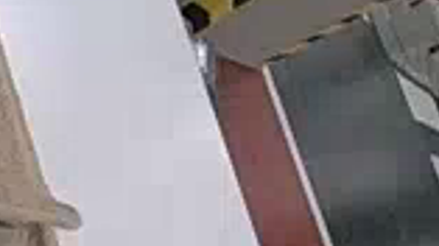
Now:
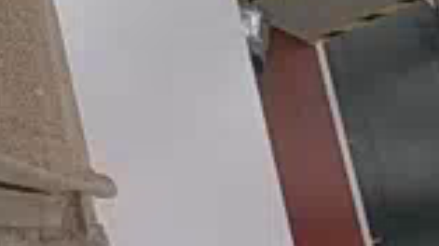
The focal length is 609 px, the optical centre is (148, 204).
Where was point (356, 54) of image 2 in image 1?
[302, 75]
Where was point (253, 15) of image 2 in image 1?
[199, 47]
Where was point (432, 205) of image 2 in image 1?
[389, 213]
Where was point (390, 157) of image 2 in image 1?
[344, 171]
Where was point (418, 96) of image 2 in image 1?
[363, 109]
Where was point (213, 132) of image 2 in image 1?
[186, 182]
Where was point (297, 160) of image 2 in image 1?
[256, 183]
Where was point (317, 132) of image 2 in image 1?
[272, 154]
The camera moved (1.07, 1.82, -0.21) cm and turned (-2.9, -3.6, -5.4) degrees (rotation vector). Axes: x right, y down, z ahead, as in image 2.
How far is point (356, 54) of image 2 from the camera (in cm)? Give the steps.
Match in image 1: (302, 75)
Lens distortion: small
Corrected for the turn = (302, 75) rotated by (2.9, 3.6, 5.4) degrees = (359, 57)
Shift in x = 359 - 356 = 3 px, too small to triangulate
Depth by eye ≈ 365.0 cm
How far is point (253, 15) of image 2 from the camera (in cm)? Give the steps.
Match in image 1: (199, 47)
Lens distortion: small
Corrected for the turn = (199, 47) rotated by (2.9, 3.6, 5.4) degrees = (255, 20)
Shift in y = 20 - 15 = 5 px, too small to triangulate
Depth by eye ≈ 218.5 cm
